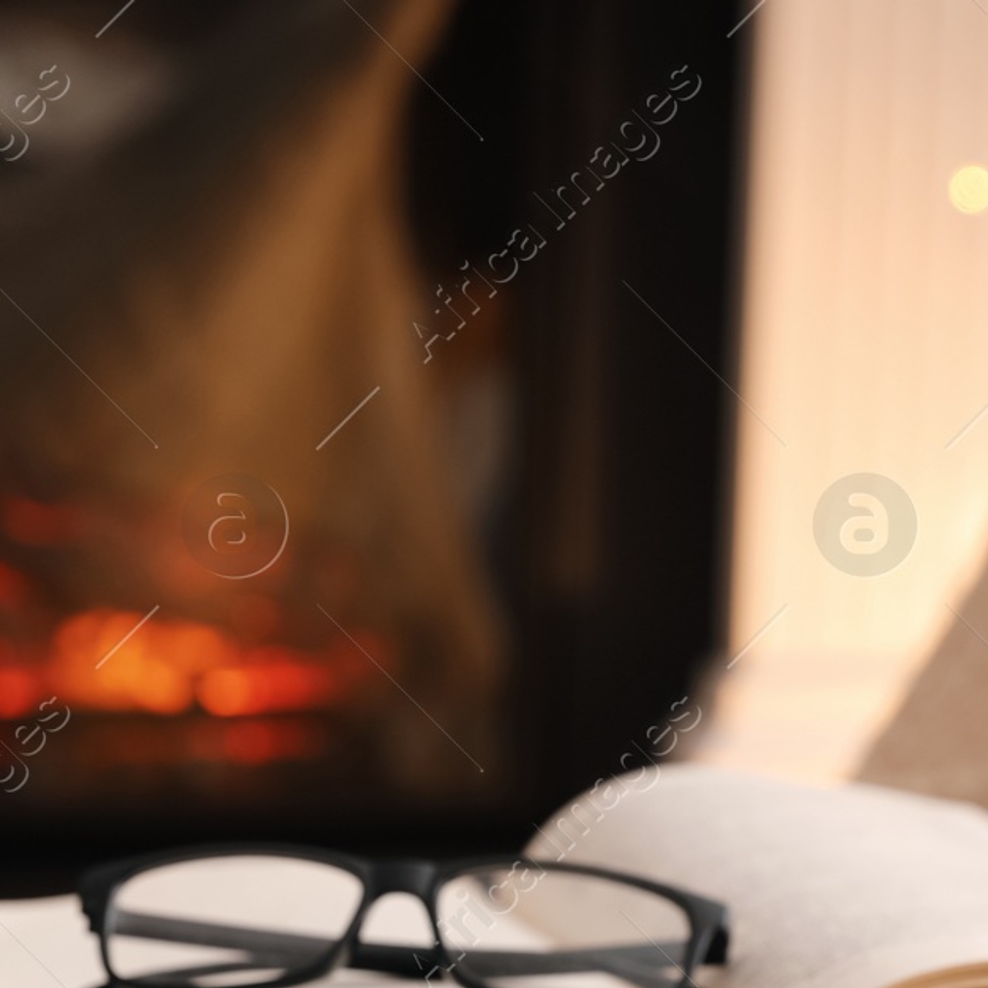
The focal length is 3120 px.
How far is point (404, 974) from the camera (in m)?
0.658
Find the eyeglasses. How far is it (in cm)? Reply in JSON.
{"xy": [466, 927], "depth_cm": 69.7}
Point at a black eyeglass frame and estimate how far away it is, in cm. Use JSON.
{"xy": [400, 955], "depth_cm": 65.7}
